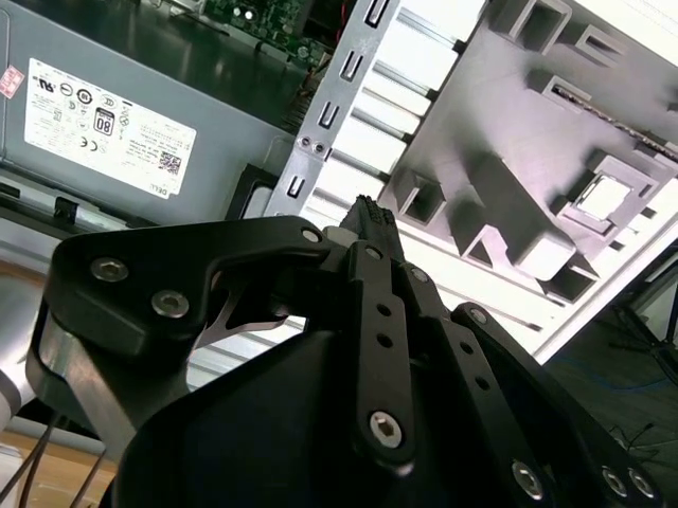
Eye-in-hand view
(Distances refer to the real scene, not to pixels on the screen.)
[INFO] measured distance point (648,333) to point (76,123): 56.7 in
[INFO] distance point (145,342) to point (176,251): 1.0 in
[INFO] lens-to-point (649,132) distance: 13.4 in
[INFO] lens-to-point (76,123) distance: 7.9 in
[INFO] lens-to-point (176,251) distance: 3.5 in
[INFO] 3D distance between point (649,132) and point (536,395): 13.7 in
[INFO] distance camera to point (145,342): 2.7 in
